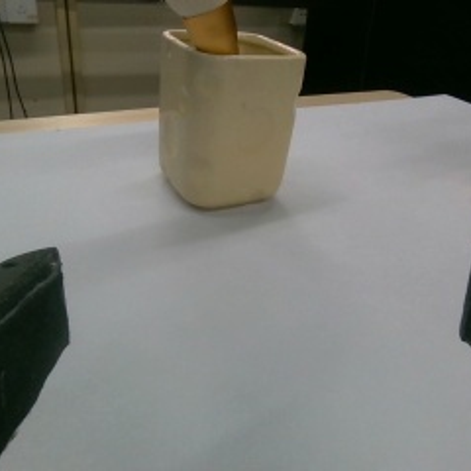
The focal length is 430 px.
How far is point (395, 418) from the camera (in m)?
0.186
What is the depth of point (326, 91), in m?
1.517
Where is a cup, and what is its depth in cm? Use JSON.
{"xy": [228, 93], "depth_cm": 26.2}
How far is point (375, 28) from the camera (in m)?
1.421
